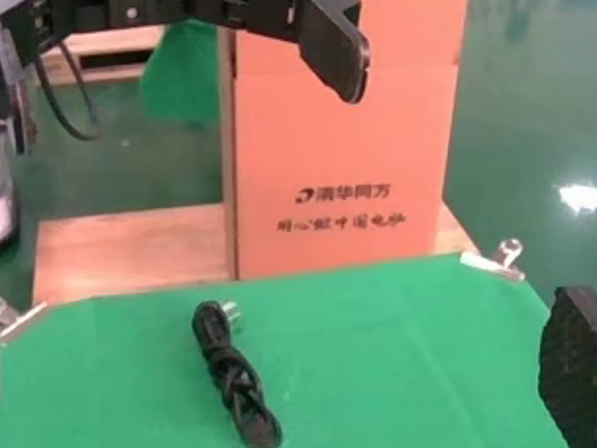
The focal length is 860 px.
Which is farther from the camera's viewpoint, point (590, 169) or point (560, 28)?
point (560, 28)

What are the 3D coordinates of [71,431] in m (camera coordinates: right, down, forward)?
(-0.215, 0.195, 0.782)

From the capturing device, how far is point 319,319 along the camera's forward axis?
3.077 feet

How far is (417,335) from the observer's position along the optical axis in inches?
36.19

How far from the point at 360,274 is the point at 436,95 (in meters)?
0.64

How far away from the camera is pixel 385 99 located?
5.065 feet

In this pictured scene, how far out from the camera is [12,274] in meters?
2.23

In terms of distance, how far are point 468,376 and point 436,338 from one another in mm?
65

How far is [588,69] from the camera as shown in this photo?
3.10 meters

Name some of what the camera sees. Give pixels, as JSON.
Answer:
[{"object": "power cord", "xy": [234, 376]}]

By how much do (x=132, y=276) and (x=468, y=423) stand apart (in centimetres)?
144.4

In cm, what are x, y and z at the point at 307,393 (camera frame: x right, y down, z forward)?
(0.7, 16.7, 83.4)

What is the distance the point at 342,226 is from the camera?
1683mm

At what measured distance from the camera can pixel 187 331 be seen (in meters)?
0.91

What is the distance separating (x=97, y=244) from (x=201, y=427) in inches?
60.75

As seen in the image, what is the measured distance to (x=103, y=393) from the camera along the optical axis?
825 millimetres

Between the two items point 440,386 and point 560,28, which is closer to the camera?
point 440,386
